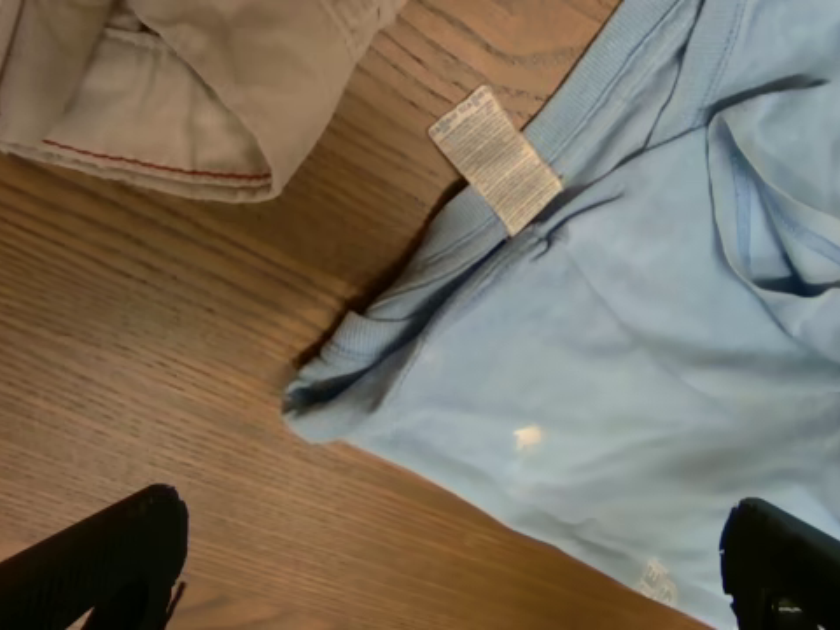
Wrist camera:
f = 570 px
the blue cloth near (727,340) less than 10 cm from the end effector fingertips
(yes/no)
no
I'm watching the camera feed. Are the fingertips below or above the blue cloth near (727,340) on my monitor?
below
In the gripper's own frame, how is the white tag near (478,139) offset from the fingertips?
0.8 cm to the right / 4.0 cm up / 13.8 cm forward
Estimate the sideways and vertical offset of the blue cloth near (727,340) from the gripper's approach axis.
12.0 cm to the right / 4.8 cm down
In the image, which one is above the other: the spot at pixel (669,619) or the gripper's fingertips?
the gripper's fingertips
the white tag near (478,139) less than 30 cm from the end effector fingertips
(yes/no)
yes
